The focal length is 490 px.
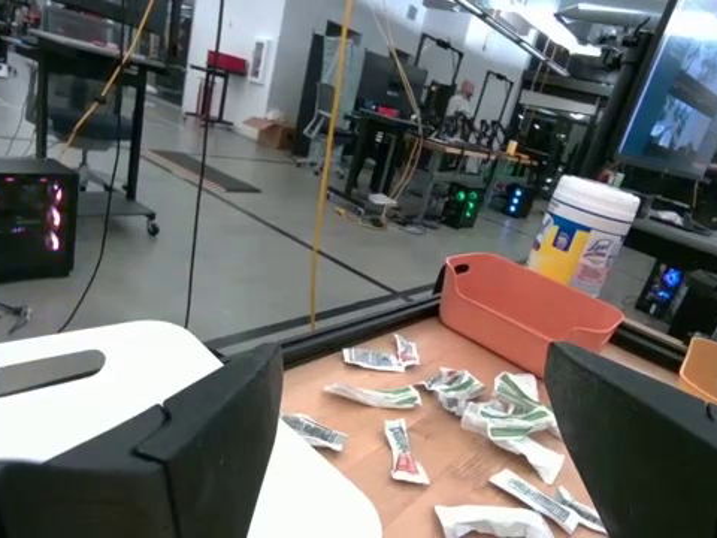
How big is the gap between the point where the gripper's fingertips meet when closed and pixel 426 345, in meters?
0.427

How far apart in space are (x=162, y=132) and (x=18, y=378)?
4.949 metres

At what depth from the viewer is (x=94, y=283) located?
2.045 metres

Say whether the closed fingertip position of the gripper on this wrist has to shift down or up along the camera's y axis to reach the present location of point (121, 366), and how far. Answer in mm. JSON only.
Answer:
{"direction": "down", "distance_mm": 33}

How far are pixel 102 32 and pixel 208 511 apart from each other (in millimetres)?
2633

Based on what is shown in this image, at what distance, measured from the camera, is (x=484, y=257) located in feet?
2.149

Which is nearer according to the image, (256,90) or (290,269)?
(290,269)

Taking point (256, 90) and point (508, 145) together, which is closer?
point (508, 145)

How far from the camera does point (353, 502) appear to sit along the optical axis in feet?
0.733

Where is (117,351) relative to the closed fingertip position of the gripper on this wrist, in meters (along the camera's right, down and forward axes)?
(-0.145, 0.026, 0.159)

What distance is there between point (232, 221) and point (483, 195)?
2.532 m

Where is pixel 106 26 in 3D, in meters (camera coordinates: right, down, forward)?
(-1.123, -1.085, 2.171)

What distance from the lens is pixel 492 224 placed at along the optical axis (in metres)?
5.188

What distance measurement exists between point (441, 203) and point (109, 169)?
2852 mm

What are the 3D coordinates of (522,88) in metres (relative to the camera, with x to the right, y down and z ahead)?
(1.652, -1.817, 4.849)

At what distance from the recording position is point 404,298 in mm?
2764

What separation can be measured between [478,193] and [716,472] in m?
4.755

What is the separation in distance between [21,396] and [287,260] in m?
2.615

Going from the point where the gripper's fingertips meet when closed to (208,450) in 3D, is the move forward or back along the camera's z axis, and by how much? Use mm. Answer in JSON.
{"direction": "back", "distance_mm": 39}

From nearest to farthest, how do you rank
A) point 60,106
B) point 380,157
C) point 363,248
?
point 60,106
point 363,248
point 380,157

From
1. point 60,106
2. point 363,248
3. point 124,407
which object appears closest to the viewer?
point 124,407

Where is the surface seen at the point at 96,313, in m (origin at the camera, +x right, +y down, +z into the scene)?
(-0.996, 0.167, 1.846)

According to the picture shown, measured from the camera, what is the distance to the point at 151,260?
237.5cm

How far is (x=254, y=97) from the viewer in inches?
210.07

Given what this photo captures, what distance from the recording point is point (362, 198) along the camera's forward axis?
4259 millimetres

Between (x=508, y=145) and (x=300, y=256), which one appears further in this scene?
(x=508, y=145)

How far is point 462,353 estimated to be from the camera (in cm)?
53.3
